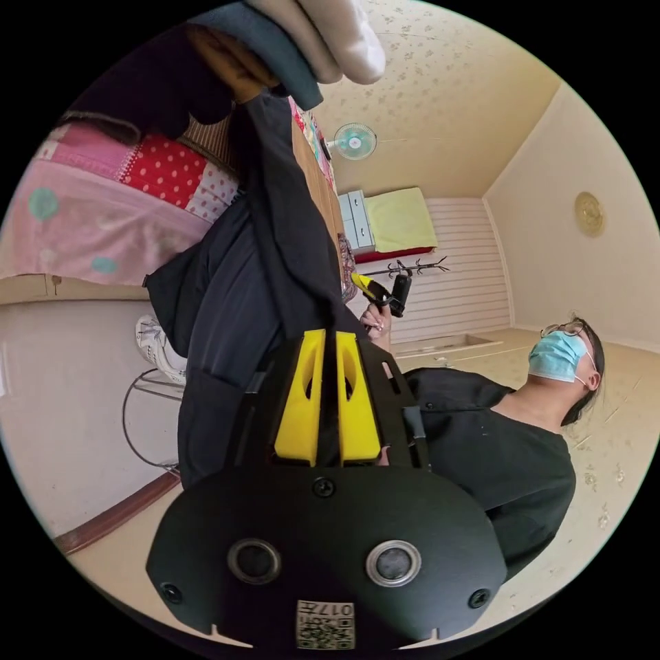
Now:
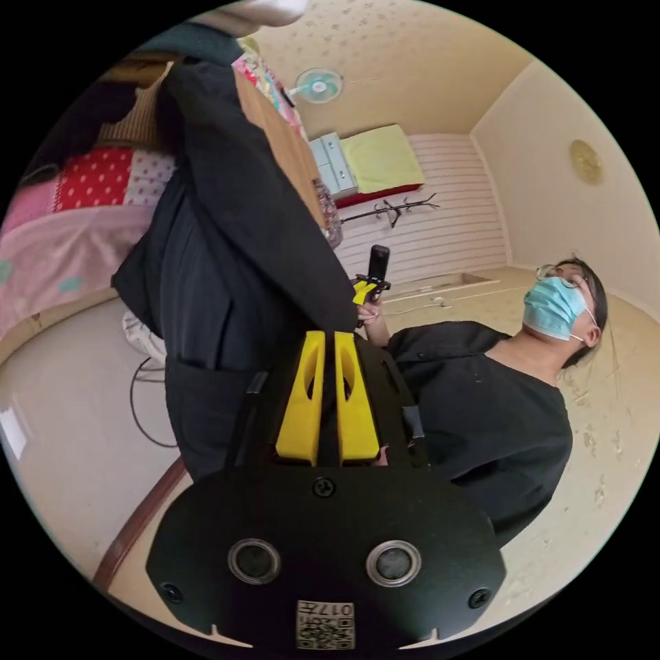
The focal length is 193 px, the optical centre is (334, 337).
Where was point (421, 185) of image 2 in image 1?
[433, 248]
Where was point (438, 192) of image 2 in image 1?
[448, 255]
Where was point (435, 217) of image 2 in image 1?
[444, 279]
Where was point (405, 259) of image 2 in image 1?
[412, 318]
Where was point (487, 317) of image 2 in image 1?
[490, 375]
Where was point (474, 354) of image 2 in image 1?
[480, 408]
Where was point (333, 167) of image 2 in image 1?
[355, 224]
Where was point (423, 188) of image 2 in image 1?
[435, 250]
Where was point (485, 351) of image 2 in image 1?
[490, 406]
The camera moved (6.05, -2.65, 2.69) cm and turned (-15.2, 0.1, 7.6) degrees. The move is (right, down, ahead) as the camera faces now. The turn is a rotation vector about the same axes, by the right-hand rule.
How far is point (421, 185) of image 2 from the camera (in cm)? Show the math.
Same point in image 1: (433, 248)
Lens distortion: too large to triangulate
Depth by eye ≈ 264.0 cm
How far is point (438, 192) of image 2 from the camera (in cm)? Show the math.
Same point in image 1: (448, 255)
Lens distortion: too large to triangulate
Depth by eye ≈ 274.0 cm
